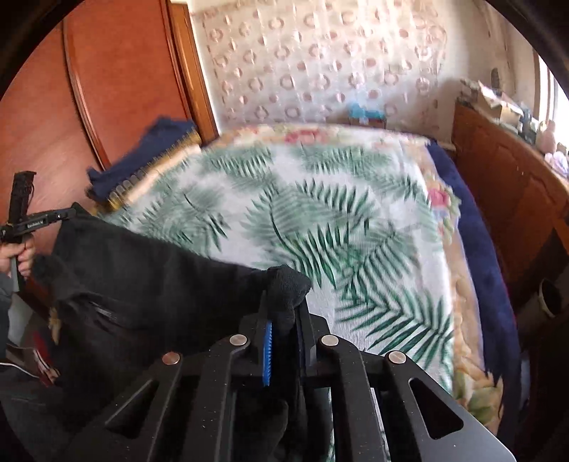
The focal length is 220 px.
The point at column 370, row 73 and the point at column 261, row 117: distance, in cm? 112.9 cm or so.
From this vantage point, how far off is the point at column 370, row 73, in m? That's 1.339 m.
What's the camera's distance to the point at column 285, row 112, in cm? It's about 185.7 cm away.
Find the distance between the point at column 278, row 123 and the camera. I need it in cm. Its depth is about 195.8 cm.
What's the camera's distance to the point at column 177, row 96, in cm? The depth is 105.4 cm.
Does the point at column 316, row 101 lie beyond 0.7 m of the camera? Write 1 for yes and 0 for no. 1
